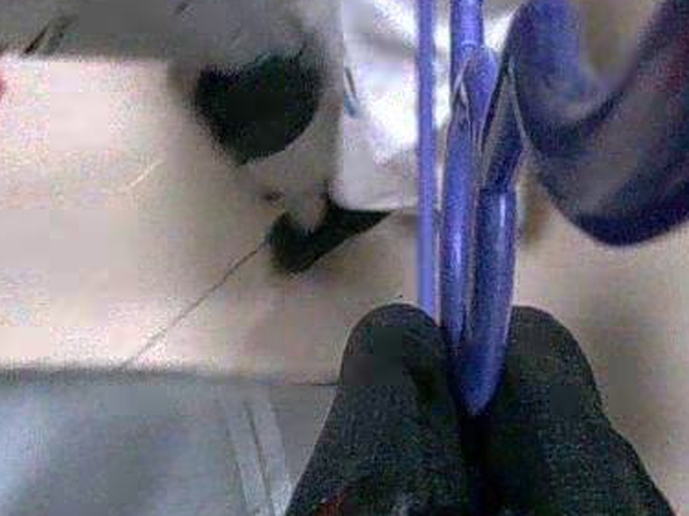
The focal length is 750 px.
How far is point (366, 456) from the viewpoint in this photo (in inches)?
2.49

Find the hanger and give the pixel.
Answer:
(462,169)

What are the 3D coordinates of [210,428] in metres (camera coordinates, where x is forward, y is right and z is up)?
(0.243, -0.044, -0.056)

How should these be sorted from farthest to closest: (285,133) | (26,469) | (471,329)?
(285,133) → (26,469) → (471,329)

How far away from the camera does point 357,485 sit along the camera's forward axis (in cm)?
6.1

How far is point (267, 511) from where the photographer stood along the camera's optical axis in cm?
24.3

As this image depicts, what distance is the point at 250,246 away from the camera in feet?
2.733

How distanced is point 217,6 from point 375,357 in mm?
373

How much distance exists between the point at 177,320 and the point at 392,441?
0.793 m

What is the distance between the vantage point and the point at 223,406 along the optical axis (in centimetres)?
25.3

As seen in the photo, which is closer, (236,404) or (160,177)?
(236,404)

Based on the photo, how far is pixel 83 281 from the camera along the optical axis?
0.872 m

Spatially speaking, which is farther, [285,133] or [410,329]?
[285,133]

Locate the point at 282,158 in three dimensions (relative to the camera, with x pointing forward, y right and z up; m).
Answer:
(0.552, -0.046, 0.071)

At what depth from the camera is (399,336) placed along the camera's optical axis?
0.078 m

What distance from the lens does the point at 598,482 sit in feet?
0.200
